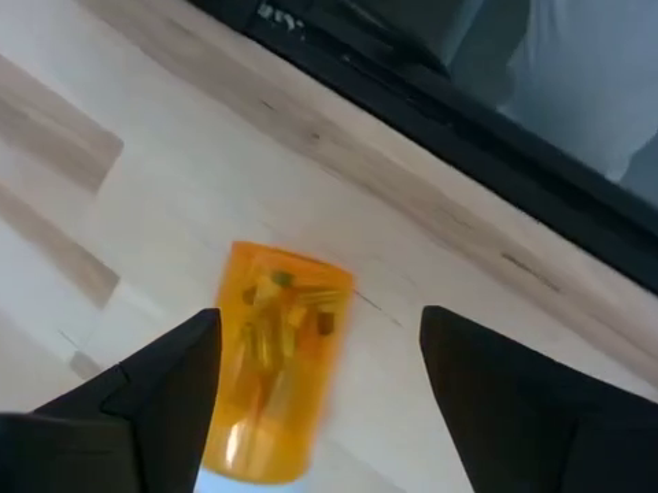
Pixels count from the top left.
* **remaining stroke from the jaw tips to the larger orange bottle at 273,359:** 26 millimetres.
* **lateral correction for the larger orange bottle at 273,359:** Left.
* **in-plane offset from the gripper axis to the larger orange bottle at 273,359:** 12 millimetres left, then 26 millimetres down.
